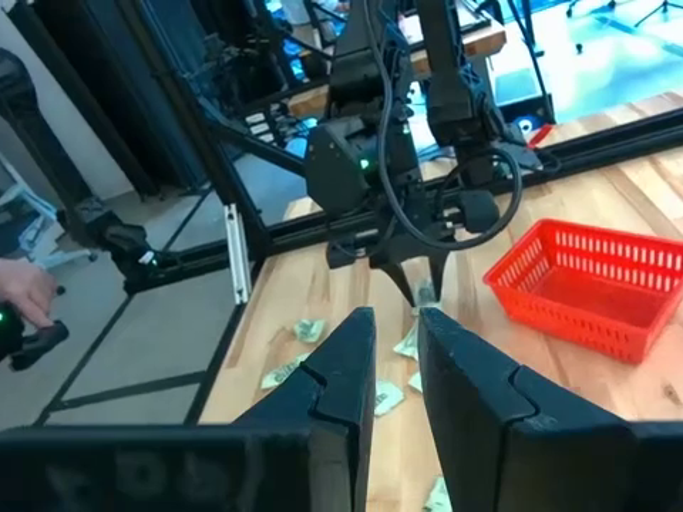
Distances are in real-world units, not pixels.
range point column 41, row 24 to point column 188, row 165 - 1.43 meters
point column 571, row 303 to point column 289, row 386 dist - 0.44 meters
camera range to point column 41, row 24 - 3.52 meters
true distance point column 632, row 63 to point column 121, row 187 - 4.23 meters
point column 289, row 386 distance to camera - 0.07 meters
